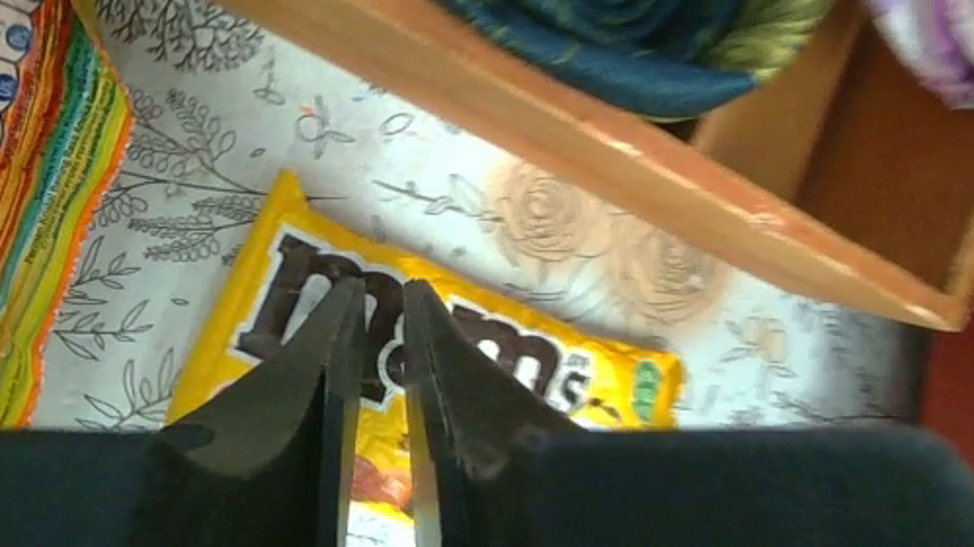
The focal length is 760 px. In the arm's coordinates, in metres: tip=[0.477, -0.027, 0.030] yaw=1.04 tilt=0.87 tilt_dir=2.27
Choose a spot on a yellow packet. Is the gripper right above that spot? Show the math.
Yellow packet: at (551, 360)
Where the gripper would land: (345, 278)
Error right in the picture ≈ 0.042 m
Error up in the picture ≈ -0.018 m
Picture right, in the arm's axes = (cos(yaw), sin(yaw)) = (cos(1.04), sin(1.04)) = (0.506, 0.862)
Picture up, in the arm's axes = (-sin(yaw), cos(yaw)) = (-0.862, 0.506)
Move = error right × picture right + error up × picture up = 0.042 × (0.506, 0.862) + (-0.018) × (-0.862, 0.506) = (0.037, 0.027) m
Goal = tip + move = (0.477, -0.027) + (0.037, 0.027) = (0.514, 0.000) m
Length of the move = √(0.037² + 0.027²) = 0.046 m
Lined up (within 0.02 m)? 0.046 ≥ 0.02, so no
